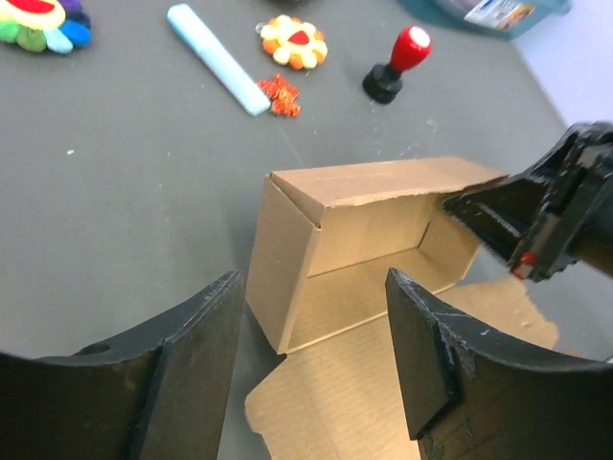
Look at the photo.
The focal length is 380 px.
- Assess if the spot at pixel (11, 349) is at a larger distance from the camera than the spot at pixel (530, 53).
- No.
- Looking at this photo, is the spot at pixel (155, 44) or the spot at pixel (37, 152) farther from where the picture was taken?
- The spot at pixel (155, 44) is deeper.
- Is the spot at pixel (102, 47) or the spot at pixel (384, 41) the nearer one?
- That's the spot at pixel (102, 47).
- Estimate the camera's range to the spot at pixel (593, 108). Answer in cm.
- 60.7 cm.
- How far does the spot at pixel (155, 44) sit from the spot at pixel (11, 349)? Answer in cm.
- About 25.6 cm.
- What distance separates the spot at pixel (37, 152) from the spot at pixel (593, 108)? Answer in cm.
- Close to 75.3 cm.
